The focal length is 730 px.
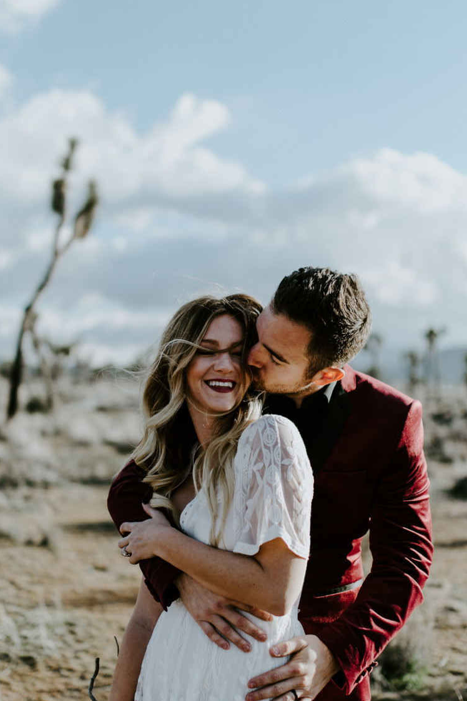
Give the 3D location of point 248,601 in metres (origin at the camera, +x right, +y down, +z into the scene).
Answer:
(0.04, 0.58, 1.64)

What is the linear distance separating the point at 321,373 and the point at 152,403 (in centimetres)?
57

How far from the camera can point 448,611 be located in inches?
288

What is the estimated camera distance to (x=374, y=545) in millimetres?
2057

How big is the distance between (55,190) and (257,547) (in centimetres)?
1769

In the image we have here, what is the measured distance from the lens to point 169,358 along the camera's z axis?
2133 mm

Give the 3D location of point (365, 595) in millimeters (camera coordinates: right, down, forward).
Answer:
(362, 671, 1945)

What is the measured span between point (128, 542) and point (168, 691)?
0.42 metres

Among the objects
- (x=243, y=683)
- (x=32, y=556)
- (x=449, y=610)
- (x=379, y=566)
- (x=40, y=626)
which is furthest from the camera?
(x=32, y=556)

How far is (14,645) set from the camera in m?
5.88

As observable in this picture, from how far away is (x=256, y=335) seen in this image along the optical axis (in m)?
2.20

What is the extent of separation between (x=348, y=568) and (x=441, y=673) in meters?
4.33

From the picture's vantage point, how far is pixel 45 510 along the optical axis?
36.7ft

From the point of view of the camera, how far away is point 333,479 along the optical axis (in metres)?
2.04

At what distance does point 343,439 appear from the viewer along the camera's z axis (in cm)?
204

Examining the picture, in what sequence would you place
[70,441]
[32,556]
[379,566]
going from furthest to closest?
1. [70,441]
2. [32,556]
3. [379,566]

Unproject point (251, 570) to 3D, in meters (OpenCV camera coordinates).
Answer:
(0.04, 0.51, 1.64)

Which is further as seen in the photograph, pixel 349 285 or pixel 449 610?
pixel 449 610

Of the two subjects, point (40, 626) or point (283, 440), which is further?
point (40, 626)

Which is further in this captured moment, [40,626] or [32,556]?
[32,556]

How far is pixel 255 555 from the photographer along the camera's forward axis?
1.65m

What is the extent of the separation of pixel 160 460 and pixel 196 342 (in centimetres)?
37

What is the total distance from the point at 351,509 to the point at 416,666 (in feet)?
14.2
